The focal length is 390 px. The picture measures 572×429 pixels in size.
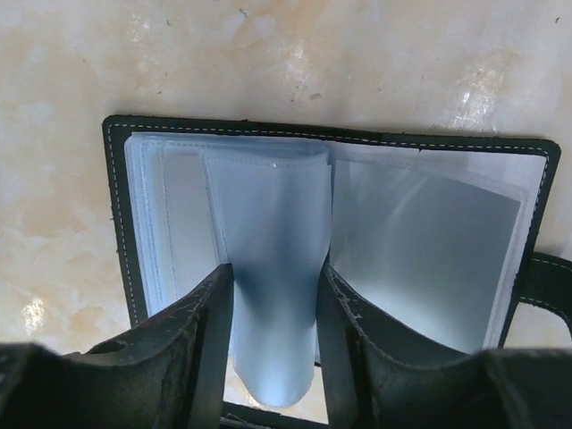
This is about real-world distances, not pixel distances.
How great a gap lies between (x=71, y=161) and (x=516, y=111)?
16.4cm

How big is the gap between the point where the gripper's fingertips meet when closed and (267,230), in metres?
0.03

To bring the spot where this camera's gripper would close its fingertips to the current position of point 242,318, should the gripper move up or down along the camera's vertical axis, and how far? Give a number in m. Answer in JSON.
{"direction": "down", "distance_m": 0.018}

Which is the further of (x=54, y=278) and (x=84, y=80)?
(x=54, y=278)

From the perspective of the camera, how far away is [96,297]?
0.18 m

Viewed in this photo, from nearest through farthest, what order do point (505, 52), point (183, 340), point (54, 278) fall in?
point (183, 340), point (505, 52), point (54, 278)

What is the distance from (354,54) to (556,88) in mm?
65

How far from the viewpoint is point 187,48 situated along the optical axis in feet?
0.43

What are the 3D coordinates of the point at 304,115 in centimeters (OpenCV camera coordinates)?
(0.6, -3.4, 13.5)

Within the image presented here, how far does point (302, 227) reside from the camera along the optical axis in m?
0.13

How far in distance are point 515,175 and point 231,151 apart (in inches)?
3.80

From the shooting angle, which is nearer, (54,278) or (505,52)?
(505,52)

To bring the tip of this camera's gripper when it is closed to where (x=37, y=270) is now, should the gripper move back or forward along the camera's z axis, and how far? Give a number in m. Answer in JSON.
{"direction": "forward", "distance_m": 0.028}

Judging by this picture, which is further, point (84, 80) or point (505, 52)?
point (84, 80)

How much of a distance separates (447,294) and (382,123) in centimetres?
7.0

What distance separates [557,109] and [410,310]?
87 millimetres

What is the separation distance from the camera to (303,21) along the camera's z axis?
124mm

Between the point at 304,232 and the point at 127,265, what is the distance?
0.277 ft

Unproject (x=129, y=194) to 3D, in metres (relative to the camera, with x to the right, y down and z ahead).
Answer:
(-0.062, -0.008, 0.153)

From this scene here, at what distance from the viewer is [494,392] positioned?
0.102 ft

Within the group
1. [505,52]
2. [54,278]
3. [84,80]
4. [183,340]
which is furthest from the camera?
[54,278]

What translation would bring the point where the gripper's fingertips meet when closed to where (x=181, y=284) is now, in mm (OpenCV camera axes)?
(-40, 9, 16)

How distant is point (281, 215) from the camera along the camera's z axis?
12.8 cm

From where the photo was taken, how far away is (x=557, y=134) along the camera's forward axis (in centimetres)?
12.6

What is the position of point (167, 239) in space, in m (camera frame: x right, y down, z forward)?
(-0.048, 0.010, 0.158)

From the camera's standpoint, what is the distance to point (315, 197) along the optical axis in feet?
0.43

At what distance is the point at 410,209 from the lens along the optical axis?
140mm
